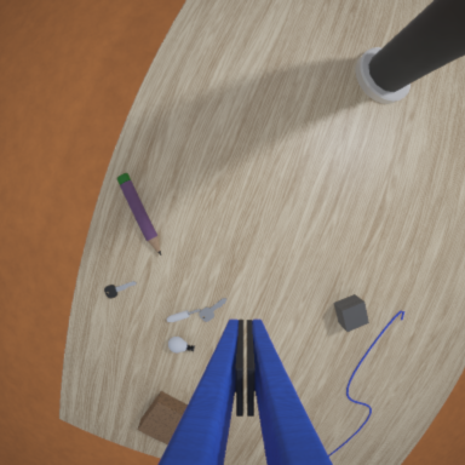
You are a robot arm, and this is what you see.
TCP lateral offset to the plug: Left: 8.9 centimeters.
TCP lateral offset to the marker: Left: 13.7 centimeters.
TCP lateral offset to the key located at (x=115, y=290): Left: 18.3 centimeters.
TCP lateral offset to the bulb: Left: 9.1 centimeters.
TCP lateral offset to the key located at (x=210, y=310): Left: 4.9 centimeters.
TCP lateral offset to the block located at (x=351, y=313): Right: 14.6 centimeters.
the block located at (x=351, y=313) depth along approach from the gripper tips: 25.7 centimeters.
